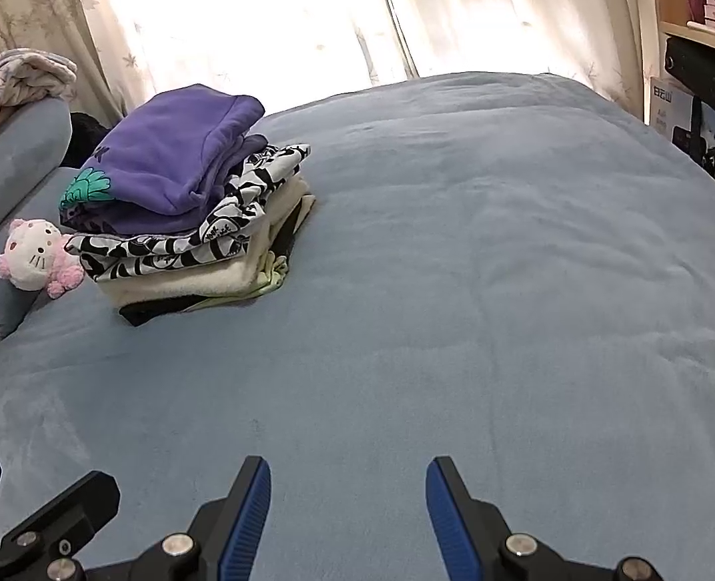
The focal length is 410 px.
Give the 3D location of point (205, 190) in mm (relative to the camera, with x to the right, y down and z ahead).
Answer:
(-184, -128, 466)

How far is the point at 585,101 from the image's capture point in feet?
2.745

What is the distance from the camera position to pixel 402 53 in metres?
1.185

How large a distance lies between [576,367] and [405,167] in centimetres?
48.2

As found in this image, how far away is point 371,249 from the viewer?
20.06 inches

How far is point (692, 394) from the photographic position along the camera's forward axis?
251 mm

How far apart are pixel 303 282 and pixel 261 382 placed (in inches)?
5.89

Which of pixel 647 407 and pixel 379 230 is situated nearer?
pixel 647 407

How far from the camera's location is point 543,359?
1.048ft

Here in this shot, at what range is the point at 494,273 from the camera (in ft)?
1.396

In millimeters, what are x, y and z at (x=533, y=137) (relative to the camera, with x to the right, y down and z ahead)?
(331, -302, 689)

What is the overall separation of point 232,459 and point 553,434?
0.259 m

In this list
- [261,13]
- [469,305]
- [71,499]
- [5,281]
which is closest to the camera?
[71,499]

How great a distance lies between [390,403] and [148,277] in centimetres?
38.8

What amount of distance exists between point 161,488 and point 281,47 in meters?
1.363

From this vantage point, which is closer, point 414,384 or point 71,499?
point 71,499

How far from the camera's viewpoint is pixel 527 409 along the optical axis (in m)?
0.287

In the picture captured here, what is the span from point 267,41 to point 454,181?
1.002 metres

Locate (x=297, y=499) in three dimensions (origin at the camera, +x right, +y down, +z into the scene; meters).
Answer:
(-0.044, 0.152, 0.268)

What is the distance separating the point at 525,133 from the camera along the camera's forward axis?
27.99 inches

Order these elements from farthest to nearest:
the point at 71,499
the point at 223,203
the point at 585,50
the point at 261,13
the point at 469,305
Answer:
the point at 261,13 > the point at 585,50 > the point at 223,203 > the point at 469,305 > the point at 71,499

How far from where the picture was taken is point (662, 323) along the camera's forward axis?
0.313m
